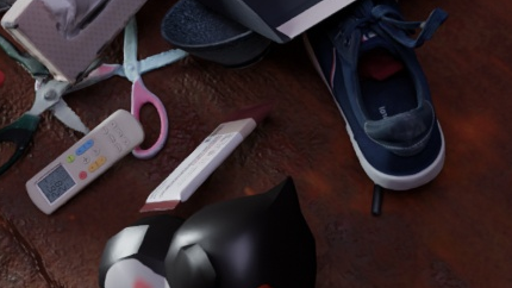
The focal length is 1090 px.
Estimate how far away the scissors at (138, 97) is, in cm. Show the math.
Edge pixels: (80, 79), (160, 151)
Physical span parallel to the image plane ≈ 10.8 cm
Span in pixels = sqrt((160 - 80)^2 + (151 - 79)^2) = 108 px
Distance from the camera = focal length * physical span / span in pixels = 1090 * 10.8 / 108 = 109.0 cm
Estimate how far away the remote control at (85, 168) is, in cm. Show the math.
Edge pixels: (32, 202), (137, 119)
Physical span parallel to the image plane ≈ 12.8 cm
Span in pixels = sqrt((137 - 32)^2 + (202 - 119)^2) = 134 px
Distance from the camera = focal length * physical span / span in pixels = 1090 * 12.8 / 134 = 104.1 cm
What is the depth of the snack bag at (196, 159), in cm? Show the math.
Edge pixels: (152, 212), (260, 105)
Physical span parallel to the image plane ≈ 13.9 cm
Span in pixels = sqrt((260 - 152)^2 + (212 - 105)^2) = 152 px
Distance from the camera = focal length * physical span / span in pixels = 1090 * 13.9 / 152 = 99.7 cm
